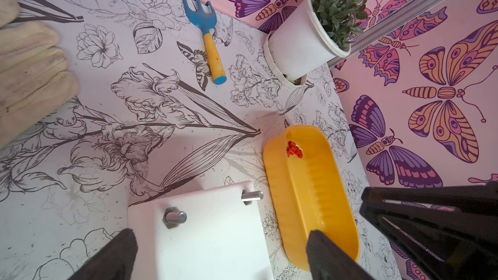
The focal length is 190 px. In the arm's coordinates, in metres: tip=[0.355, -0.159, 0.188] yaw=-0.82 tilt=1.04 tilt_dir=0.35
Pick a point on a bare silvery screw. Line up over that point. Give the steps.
Bare silvery screw: pixel (174, 216)
Where the gripper would land: (173, 237)
Offset right in the picture ~ -0.003 m
Offset up in the picture ~ 0.013 m
Picture right, in the arm's axes = (cos(yaw), sin(yaw)) = (cos(-0.82), sin(-0.82)) = (0.682, -0.731)
Picture up, in the arm's axes = (-sin(yaw), cos(yaw)) = (0.731, 0.682)
Move = offset right * picture right + offset up * picture up = -0.003 * (0.682, -0.731) + 0.013 * (0.731, 0.682) = (0.007, 0.011) m
Goal = tip + move = (0.355, -0.159) + (0.007, 0.011) = (0.362, -0.148) m
Distance to move = sqrt(0.007**2 + 0.011**2) = 0.013 m
Lined up to begin with (within 0.02 m)? 0.013 < 0.02, so yes
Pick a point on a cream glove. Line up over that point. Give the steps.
Cream glove: pixel (16, 83)
Where the gripper would land: (173, 237)
Offset right in the picture ~ -0.149 m
Offset up in the picture ~ 0.132 m
Picture right, in the arm's axes = (cos(yaw), sin(yaw)) = (cos(-0.82), sin(-0.82)) = (0.682, -0.731)
Picture up, in the arm's axes = (-sin(yaw), cos(yaw)) = (0.731, 0.682)
Move = offset right * picture right + offset up * picture up = -0.149 * (0.682, -0.731) + 0.132 * (0.731, 0.682) = (-0.005, 0.199) m
Goal = tip + move = (0.355, -0.159) + (-0.005, 0.199) = (0.350, 0.040) m
Distance to move = sqrt((-0.005)**2 + 0.199**2) = 0.199 m
Lined up to begin with (within 0.02 m)? 0.199 >= 0.02, so no
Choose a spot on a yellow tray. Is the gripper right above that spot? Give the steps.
Yellow tray: pixel (307, 188)
Where the gripper would land: (173, 237)
Offset right in the picture ~ 0.347 m
Offset up in the picture ~ 0.085 m
Picture right, in the arm's axes = (cos(yaw), sin(yaw)) = (cos(-0.82), sin(-0.82)) = (0.682, -0.731)
Picture up, in the arm's axes = (-sin(yaw), cos(yaw)) = (0.731, 0.682)
Move = offset right * picture right + offset up * picture up = 0.347 * (0.682, -0.731) + 0.085 * (0.731, 0.682) = (0.299, -0.196) m
Goal = tip + move = (0.355, -0.159) + (0.299, -0.196) = (0.654, -0.355) m
Distance to move = sqrt(0.299**2 + (-0.196)**2) = 0.358 m
Lined up (within 0.02 m)? 0.358 >= 0.02, so no
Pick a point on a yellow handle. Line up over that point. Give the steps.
Yellow handle: pixel (214, 58)
Where the gripper would land: (173, 237)
Offset right in the picture ~ 0.078 m
Offset up in the picture ~ 0.279 m
Picture right, in the arm's axes = (cos(yaw), sin(yaw)) = (cos(-0.82), sin(-0.82)) = (0.682, -0.731)
Picture up, in the arm's axes = (-sin(yaw), cos(yaw)) = (0.731, 0.682)
Move = offset right * picture right + offset up * picture up = 0.078 * (0.682, -0.731) + 0.279 * (0.731, 0.682) = (0.257, 0.133) m
Goal = tip + move = (0.355, -0.159) + (0.257, 0.133) = (0.612, -0.026) m
Distance to move = sqrt(0.257**2 + 0.133**2) = 0.289 m
Lined up to begin with (within 0.02 m)? 0.289 >= 0.02, so no
